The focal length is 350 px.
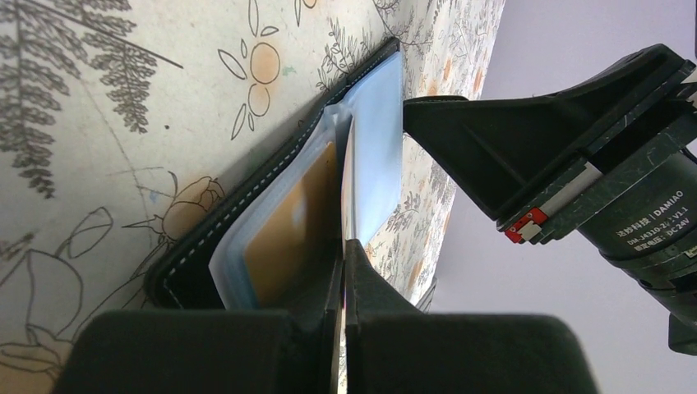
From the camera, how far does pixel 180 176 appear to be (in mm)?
81

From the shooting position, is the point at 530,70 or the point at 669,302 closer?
the point at 669,302

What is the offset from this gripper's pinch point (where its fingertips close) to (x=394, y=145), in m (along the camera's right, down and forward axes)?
(0.026, -0.049, 0.044)

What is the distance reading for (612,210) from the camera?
160mm

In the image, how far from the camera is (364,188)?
173 millimetres

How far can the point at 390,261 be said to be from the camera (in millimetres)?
299

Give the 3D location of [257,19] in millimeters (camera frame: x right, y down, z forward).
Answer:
(-24, -47, 90)

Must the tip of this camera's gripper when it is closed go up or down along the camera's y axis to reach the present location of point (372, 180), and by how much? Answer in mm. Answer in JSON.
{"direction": "up", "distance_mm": 29}

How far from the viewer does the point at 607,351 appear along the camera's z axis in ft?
1.98

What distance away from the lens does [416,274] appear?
0.46 metres

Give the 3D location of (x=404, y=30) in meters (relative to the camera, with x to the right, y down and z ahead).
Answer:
(0.030, -0.093, 0.191)

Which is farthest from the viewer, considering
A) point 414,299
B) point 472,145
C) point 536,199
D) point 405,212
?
point 414,299

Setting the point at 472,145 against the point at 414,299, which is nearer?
the point at 472,145

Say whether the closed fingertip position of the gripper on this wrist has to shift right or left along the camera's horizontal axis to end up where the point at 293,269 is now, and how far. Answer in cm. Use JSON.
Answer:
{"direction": "left", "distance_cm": 1.8}

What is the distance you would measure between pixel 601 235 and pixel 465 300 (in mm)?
578

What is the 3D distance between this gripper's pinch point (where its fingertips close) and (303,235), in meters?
0.03

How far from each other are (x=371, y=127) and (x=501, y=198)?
3.08 inches

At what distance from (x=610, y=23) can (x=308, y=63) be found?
707 mm

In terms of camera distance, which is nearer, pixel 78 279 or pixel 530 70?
pixel 78 279

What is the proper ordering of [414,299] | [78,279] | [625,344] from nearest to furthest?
[78,279] → [414,299] → [625,344]

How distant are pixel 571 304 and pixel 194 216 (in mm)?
716

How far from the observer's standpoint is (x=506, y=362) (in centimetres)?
3.1

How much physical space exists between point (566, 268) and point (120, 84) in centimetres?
72.2

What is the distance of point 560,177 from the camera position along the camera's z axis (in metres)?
0.16

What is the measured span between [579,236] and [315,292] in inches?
26.43

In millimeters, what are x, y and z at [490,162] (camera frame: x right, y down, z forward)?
(73, -20, 185)

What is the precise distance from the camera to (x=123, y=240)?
7.2 cm
